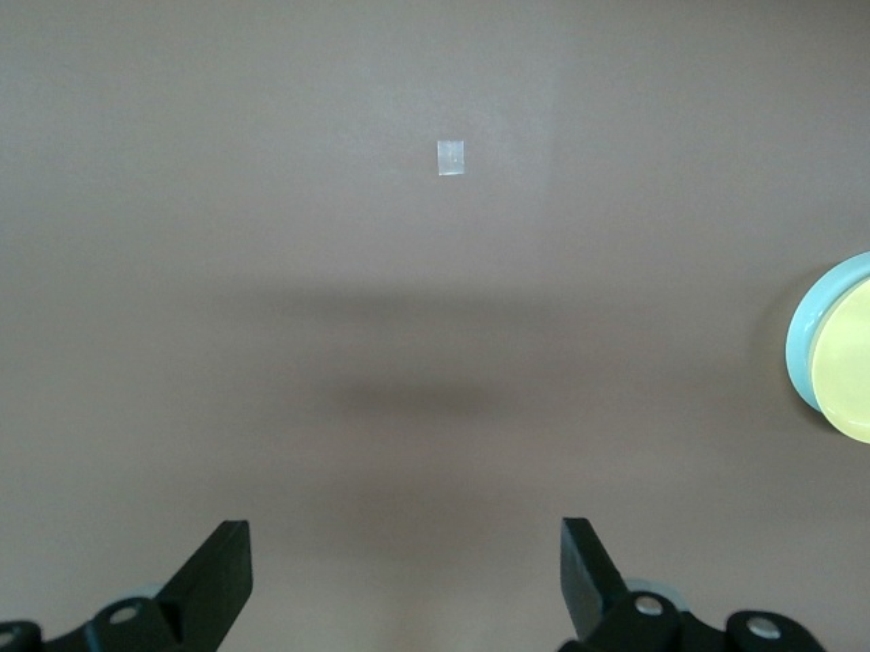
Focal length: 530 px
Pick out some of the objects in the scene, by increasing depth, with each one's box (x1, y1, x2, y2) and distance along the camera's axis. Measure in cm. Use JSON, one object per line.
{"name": "clear tape piece", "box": [438, 140, 465, 177], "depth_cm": 48.0}
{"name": "blue bowl", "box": [786, 253, 870, 412], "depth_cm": 51.0}

